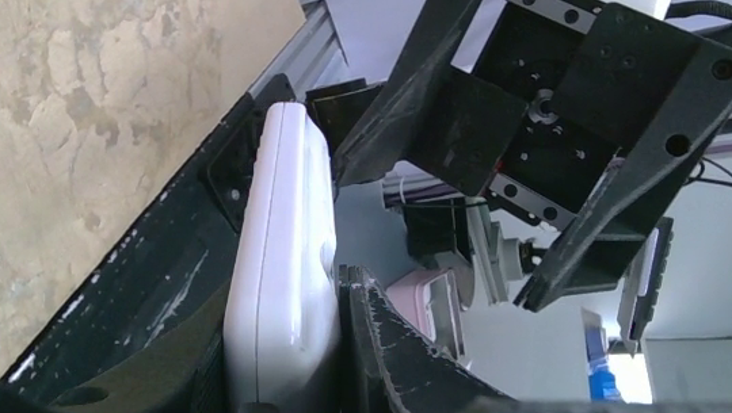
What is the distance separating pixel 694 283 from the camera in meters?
2.929

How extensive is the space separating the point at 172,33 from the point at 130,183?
5.62 inches

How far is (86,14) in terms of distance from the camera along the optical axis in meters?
0.380

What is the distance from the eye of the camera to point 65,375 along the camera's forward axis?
1.089ft

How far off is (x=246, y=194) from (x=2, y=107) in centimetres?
23.6

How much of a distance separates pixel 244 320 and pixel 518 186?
19.3cm

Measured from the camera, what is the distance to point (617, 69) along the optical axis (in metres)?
0.240

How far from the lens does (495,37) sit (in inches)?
10.62

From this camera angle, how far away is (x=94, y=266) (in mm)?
365

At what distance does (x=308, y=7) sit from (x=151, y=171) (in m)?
0.424

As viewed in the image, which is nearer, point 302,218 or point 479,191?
point 302,218

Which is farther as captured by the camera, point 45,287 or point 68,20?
point 68,20

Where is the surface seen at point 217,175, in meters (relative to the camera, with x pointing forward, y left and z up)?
(0.489, 0.127, 0.027)

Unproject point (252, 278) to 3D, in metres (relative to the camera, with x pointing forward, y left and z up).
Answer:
(0.108, 0.021, -0.013)

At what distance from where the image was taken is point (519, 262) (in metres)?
1.509

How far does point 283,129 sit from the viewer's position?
0.181 meters

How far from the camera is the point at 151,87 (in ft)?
1.431

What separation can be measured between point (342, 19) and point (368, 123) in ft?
2.055

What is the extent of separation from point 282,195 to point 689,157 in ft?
0.518

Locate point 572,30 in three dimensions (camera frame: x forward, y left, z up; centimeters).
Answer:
(25.3, -8.9, 7.7)

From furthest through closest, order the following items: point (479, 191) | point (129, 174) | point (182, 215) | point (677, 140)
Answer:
point (182, 215)
point (129, 174)
point (479, 191)
point (677, 140)

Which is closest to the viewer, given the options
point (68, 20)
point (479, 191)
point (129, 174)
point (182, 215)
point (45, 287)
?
point (479, 191)

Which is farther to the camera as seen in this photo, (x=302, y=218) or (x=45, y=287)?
(x=45, y=287)
